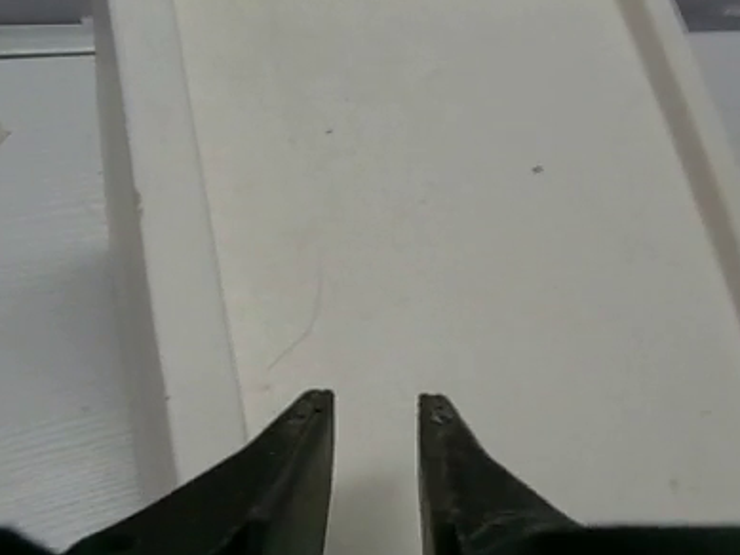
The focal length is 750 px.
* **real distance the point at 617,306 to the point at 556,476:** 5.8cm
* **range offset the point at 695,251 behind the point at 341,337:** 5.6cm
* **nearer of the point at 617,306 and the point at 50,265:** The point at 617,306
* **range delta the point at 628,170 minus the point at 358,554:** 7.7cm
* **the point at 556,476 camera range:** 19.1cm
